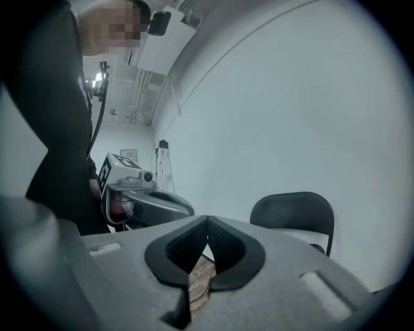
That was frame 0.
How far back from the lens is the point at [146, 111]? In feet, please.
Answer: 7.9 ft, roughly.
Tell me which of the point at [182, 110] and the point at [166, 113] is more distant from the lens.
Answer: The point at [166, 113], I'd say.
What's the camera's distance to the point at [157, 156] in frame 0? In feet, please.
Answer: 5.5 ft, roughly.
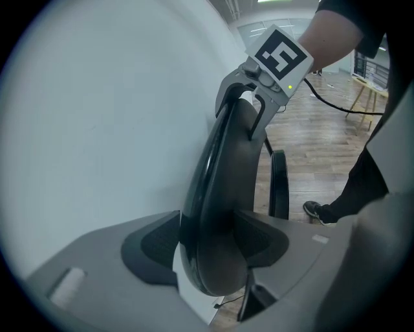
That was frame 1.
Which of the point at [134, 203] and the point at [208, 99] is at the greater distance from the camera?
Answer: The farther one is the point at [208, 99].
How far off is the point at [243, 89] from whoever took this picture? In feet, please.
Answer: 0.5 ft from the camera.
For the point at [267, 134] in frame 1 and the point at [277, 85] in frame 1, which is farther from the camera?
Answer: The point at [267, 134] in frame 1 sits farther back.
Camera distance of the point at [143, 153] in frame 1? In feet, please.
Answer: The camera is 0.4 ft from the point at [143, 153] in frame 1.
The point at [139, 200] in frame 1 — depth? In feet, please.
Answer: Roughly 0.3 ft.
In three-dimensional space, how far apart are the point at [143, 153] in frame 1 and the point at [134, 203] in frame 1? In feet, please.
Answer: Looks like 0.2 ft.
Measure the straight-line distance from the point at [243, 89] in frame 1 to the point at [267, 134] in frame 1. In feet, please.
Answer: The distance is about 4.3 ft.
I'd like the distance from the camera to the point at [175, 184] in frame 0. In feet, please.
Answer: Its depth is about 5.0 ft.
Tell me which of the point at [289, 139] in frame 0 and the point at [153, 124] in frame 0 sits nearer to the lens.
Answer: Closer: the point at [289, 139] in frame 0
